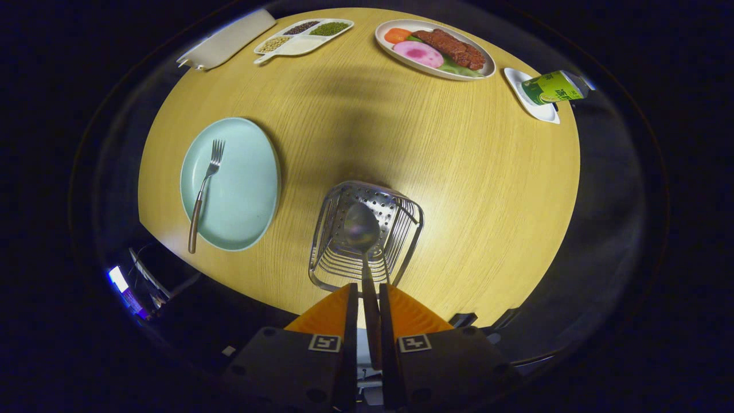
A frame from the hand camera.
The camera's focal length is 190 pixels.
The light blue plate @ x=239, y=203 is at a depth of 22.5 cm.
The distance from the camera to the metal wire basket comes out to 24.8 cm.
